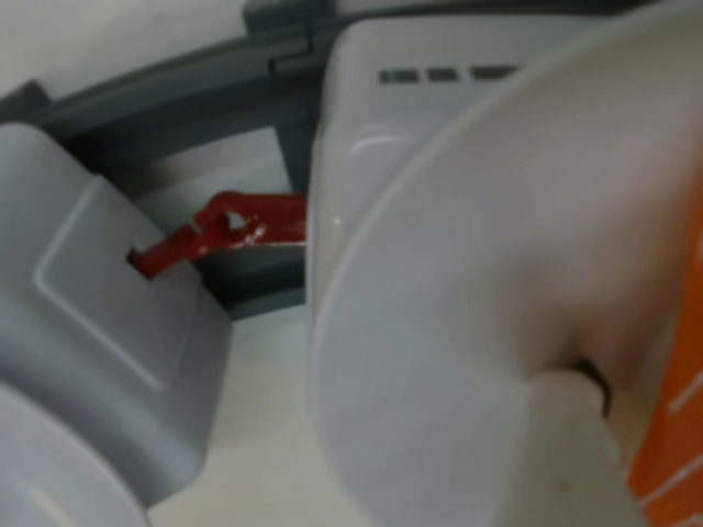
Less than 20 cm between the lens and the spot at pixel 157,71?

yes

